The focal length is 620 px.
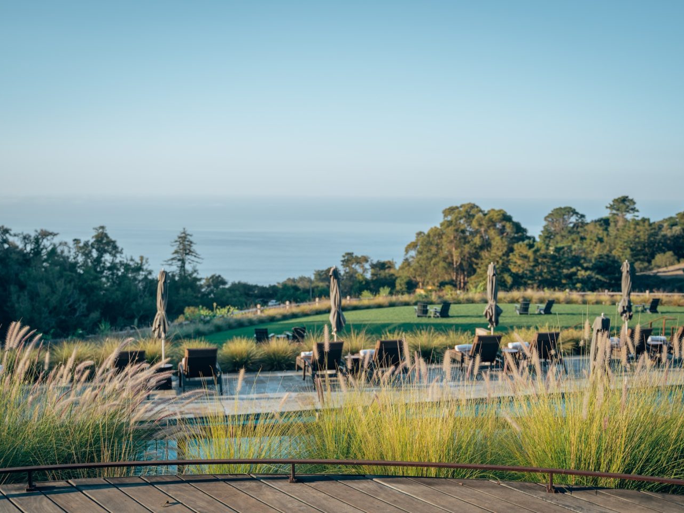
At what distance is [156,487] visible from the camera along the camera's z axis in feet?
13.3

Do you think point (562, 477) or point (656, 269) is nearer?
point (562, 477)

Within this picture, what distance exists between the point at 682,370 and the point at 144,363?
4715mm

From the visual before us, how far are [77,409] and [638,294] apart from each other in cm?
2629

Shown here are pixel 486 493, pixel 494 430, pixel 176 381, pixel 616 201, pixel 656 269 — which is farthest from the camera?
pixel 616 201

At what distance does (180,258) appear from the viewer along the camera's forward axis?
5856 cm

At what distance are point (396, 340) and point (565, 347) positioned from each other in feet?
14.2

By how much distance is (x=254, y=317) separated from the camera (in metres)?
21.3

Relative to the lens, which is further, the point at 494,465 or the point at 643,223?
the point at 643,223

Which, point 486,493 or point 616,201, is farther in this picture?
point 616,201

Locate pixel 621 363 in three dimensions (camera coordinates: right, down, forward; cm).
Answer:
(251, 97, 557)

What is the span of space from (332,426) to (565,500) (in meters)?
1.78

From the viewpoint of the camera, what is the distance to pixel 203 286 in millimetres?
48065

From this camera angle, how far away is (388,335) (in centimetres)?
1332

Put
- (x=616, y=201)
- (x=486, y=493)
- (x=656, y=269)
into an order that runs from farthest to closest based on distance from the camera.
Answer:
(x=616, y=201)
(x=656, y=269)
(x=486, y=493)

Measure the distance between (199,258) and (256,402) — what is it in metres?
55.2

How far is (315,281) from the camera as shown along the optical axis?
5702 cm

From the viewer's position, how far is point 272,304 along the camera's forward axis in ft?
122

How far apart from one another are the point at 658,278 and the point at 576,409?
147 feet

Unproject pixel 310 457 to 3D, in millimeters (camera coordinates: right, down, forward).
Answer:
(-240, 1539, 4755)

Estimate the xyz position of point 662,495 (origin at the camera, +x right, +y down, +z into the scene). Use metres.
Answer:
(2.09, 1.56, 4.03)

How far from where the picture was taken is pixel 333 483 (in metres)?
4.22

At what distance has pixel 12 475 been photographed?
425 cm
